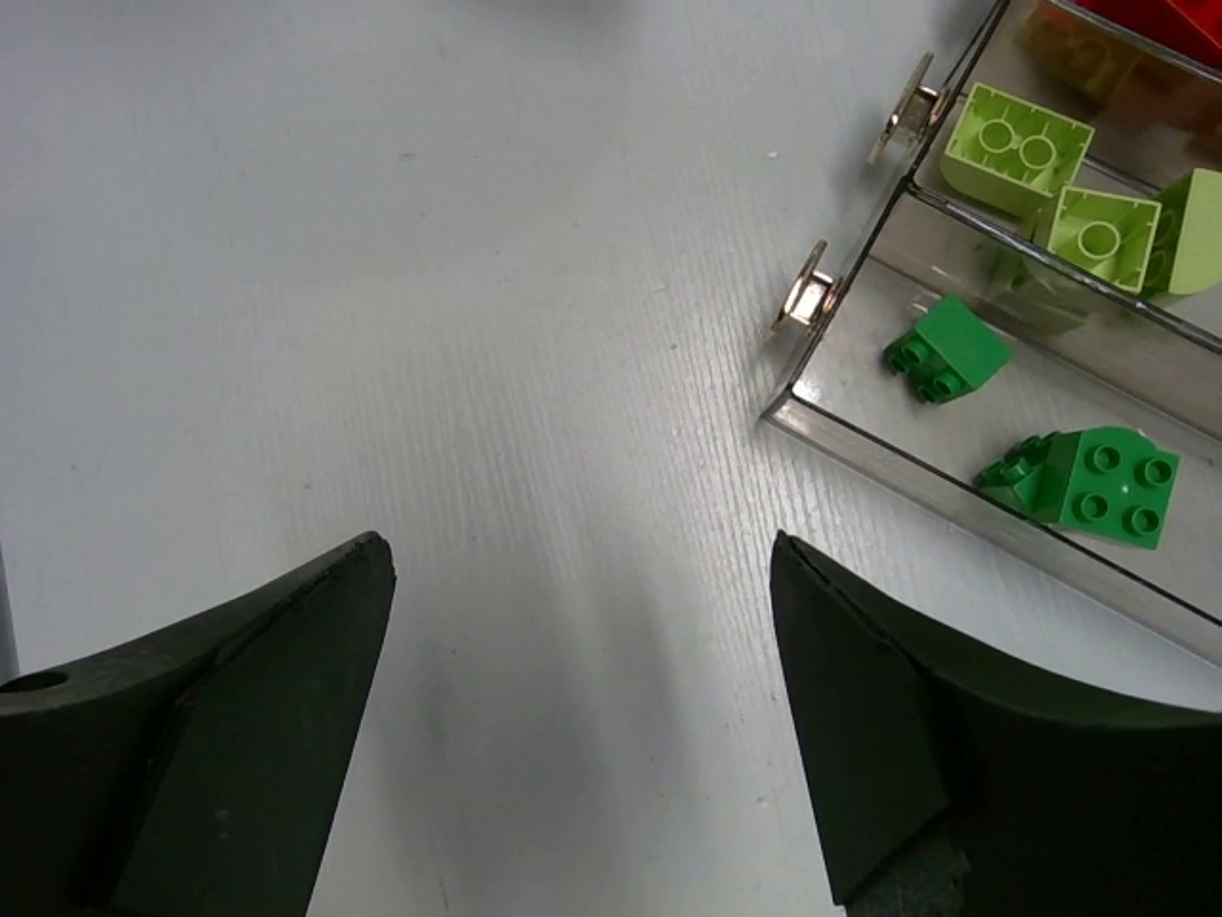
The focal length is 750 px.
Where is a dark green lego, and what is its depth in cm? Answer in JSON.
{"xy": [948, 354], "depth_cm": 26.4}
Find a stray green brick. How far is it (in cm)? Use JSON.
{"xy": [1012, 153], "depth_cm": 27.9}
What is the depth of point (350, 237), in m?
0.31
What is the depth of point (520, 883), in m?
0.29
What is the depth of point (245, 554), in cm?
30.6
